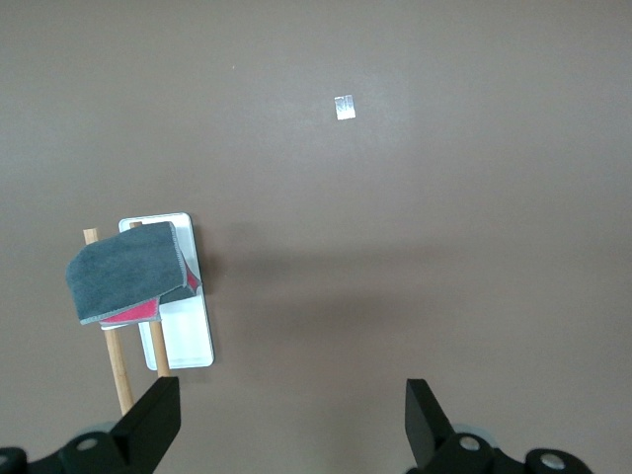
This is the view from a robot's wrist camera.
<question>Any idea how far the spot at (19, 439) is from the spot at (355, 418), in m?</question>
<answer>Approximately 0.567 metres.</answer>
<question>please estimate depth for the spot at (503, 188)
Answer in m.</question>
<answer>The camera is 0.536 metres from the spot at (503, 188).</answer>
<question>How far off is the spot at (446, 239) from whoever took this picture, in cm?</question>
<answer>55.3 centimetres or so.</answer>
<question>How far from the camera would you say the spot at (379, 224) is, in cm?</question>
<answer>55.3 centimetres from the camera.</answer>
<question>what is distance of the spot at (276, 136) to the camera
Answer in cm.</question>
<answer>Approximately 53.7 centimetres.</answer>
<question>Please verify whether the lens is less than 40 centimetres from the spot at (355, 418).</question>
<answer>No</answer>
